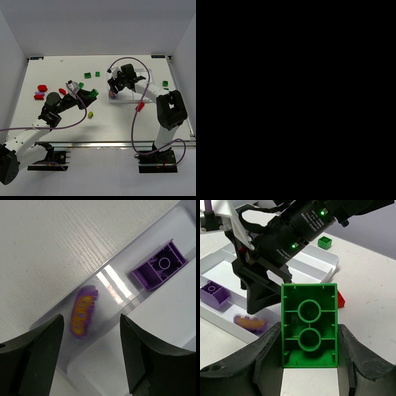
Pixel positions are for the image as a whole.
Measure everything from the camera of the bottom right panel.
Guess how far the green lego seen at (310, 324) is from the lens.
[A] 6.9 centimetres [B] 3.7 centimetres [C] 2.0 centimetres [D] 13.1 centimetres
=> [D]
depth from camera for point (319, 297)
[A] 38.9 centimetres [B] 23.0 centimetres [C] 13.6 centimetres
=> [C]
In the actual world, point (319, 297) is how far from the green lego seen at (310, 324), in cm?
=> 1.7 centimetres
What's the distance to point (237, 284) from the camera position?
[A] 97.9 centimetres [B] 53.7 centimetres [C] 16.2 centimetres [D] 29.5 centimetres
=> [B]
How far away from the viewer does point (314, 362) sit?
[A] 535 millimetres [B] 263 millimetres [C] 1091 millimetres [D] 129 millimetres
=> [D]
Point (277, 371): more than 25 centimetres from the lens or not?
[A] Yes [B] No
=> [B]
